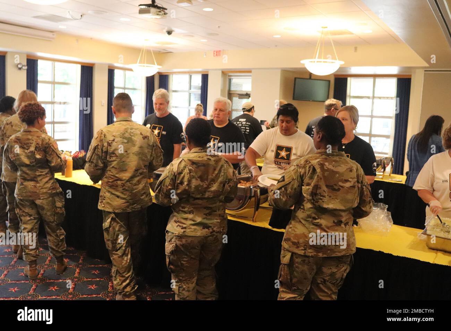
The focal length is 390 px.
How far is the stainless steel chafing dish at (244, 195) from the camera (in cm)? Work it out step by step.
Edges: (247, 175), (233, 214)
Actual size ≈ 28.5 cm
Size in pixels = √((247 - 233)² + (214 - 175)²) = 41 px
Distance = focal length · actual size / size in pixels = 390 · 28.5 / 41 = 271.1 cm
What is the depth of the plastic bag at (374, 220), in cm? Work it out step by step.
Edges: (357, 220), (392, 220)
Actual size ≈ 23.0 cm
Size in pixels = 392 - 357 = 35 px
Distance = focal length · actual size / size in pixels = 390 · 23.0 / 35 = 256.3 cm
